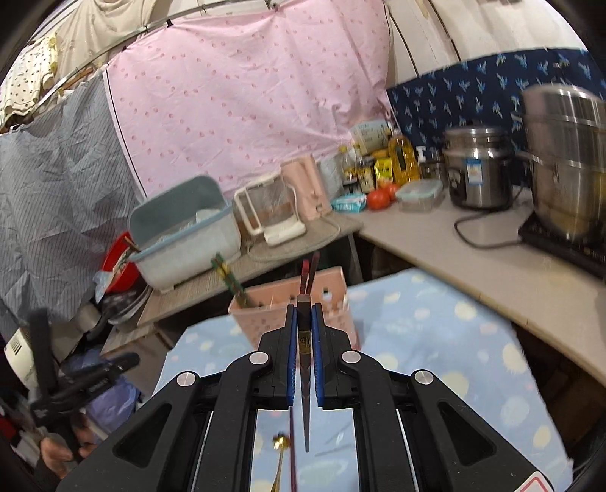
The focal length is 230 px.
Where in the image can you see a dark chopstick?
(305, 400)

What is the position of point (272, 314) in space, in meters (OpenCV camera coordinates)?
(-0.047, 0.087, 0.334)

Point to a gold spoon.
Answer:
[281, 446]

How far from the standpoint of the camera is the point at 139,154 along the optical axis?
2.367 feet

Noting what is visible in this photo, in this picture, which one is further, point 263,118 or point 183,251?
point 263,118

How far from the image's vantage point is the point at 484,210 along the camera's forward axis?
0.559 metres

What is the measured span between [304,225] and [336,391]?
80.2cm

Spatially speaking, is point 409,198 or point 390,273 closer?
point 409,198

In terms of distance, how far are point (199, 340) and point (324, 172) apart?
2.877 ft

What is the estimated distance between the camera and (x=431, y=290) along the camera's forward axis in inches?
17.47

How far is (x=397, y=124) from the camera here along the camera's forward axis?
1060 mm

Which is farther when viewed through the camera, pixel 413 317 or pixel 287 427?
pixel 413 317

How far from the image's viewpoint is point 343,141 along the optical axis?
1044 mm

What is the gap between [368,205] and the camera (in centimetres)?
85.4

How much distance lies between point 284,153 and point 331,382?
39.74 inches

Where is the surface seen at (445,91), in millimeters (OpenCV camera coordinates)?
(578, -672, 662)

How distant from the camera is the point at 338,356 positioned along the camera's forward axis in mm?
81

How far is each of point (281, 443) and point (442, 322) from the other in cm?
33.0

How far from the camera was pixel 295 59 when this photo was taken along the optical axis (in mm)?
811
